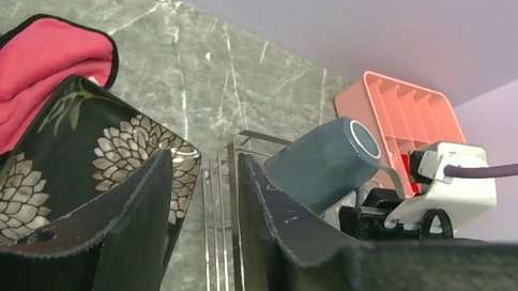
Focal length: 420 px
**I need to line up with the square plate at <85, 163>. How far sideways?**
Left: 145 mm.

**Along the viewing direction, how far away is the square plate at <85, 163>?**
458 mm.

